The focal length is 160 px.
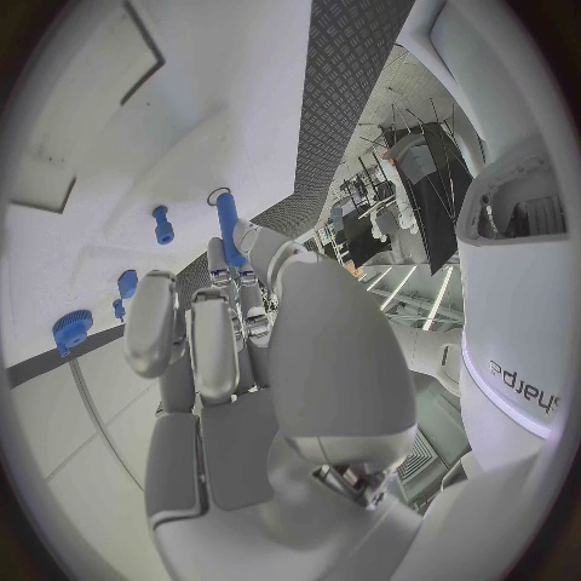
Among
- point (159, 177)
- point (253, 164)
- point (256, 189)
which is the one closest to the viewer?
point (159, 177)

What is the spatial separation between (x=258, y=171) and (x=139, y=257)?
128mm

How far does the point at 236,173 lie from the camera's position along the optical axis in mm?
113

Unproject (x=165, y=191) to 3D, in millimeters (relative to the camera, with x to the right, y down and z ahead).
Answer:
(-78, -51, 82)

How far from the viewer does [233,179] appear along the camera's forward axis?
117mm

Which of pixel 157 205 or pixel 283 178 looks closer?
pixel 157 205

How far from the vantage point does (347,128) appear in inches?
5.34

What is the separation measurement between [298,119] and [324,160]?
10.0 cm

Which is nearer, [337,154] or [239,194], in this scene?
[239,194]

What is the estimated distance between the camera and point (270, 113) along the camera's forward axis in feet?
0.257

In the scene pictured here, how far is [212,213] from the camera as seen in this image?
14.1cm

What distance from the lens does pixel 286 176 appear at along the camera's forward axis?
6.29 inches

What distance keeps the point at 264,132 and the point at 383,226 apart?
8.131 ft

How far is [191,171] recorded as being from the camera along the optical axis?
0.084m

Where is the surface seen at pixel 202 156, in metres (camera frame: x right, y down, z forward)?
(-0.050, -0.065, 0.080)

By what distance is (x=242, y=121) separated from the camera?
0.074 meters

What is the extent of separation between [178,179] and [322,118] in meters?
0.122
